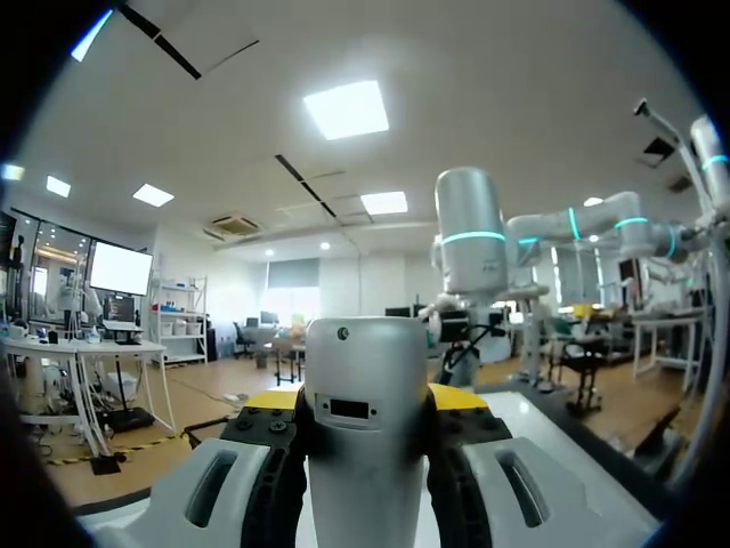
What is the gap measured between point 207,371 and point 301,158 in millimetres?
3681

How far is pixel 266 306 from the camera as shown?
558.1 centimetres

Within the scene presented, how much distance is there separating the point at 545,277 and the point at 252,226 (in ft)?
19.986

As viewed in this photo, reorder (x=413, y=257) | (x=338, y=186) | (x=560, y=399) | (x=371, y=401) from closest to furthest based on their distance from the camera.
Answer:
(x=371, y=401), (x=560, y=399), (x=338, y=186), (x=413, y=257)

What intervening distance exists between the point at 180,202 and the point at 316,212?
7.345 ft

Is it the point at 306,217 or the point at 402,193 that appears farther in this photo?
the point at 306,217

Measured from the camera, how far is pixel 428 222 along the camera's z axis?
3.997 meters

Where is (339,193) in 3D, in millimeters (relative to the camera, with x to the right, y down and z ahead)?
(-426, -1203, 3096)

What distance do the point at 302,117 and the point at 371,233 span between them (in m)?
2.839

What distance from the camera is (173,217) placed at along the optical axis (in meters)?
3.027

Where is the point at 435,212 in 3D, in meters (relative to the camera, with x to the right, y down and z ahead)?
(1.047, -1.135, 3.735)

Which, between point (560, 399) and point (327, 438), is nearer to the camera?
point (327, 438)

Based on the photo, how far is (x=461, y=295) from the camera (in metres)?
0.314

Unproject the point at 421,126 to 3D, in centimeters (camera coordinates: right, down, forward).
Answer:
(46.0, -142.5, 183.7)

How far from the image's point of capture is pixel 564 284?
12.796 ft

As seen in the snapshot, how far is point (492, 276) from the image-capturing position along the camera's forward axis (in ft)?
0.939

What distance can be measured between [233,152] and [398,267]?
4083mm

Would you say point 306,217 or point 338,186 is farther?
point 306,217

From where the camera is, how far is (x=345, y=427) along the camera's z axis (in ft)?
0.243

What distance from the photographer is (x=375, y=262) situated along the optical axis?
541.7 centimetres

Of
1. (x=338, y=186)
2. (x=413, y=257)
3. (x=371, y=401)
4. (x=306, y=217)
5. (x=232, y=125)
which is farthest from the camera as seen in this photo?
(x=413, y=257)

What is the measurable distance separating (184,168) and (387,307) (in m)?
4.549

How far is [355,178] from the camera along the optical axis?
276.3 cm
